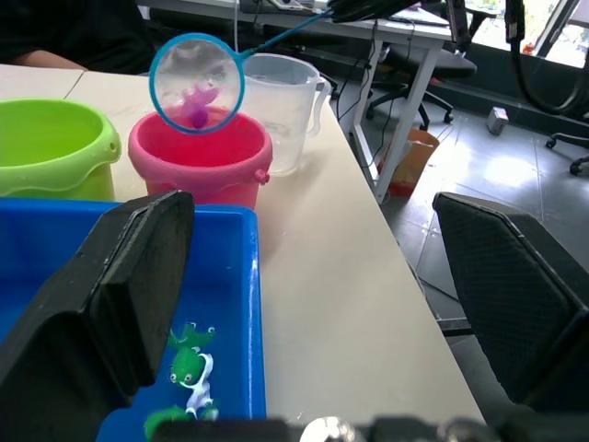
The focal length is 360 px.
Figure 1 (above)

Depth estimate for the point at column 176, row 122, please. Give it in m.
0.268 metres
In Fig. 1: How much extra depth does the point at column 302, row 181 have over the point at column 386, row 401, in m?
0.194 metres
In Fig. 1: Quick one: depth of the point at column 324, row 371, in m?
0.243 metres
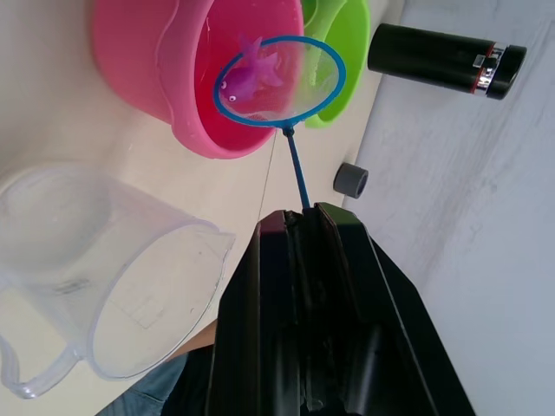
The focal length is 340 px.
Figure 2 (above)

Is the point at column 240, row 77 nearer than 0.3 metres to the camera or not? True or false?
true
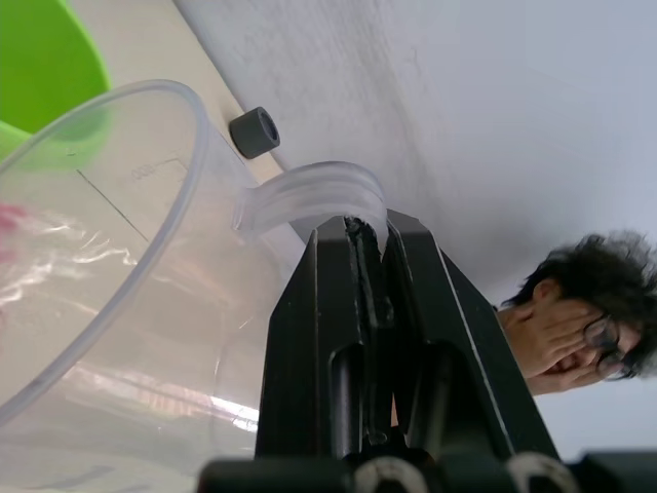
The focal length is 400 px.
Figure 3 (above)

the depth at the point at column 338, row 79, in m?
0.604 metres
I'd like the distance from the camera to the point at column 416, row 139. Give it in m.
0.668 metres
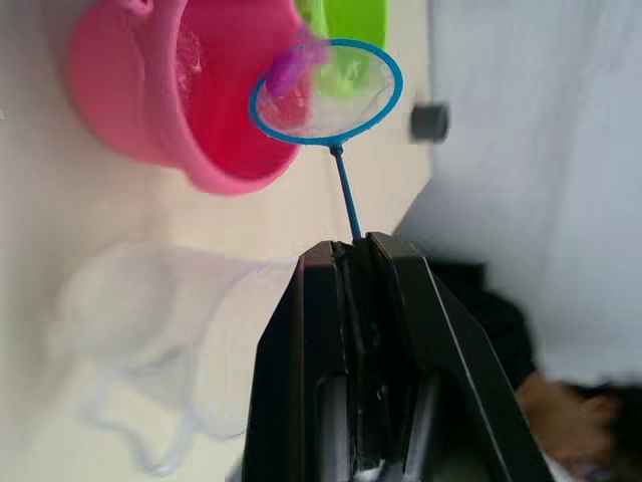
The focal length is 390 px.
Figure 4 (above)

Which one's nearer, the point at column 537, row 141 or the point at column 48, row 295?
the point at column 48, row 295
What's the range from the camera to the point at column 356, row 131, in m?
0.186 metres
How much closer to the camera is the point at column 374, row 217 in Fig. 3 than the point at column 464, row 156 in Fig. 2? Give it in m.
0.552 metres
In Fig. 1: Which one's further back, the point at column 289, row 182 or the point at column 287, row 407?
the point at column 289, row 182
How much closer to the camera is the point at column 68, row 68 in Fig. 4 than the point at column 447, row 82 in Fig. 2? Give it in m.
0.281 metres
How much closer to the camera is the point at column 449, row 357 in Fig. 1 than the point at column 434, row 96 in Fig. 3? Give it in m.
0.360 metres
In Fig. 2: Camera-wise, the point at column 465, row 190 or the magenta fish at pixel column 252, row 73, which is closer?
the magenta fish at pixel column 252, row 73
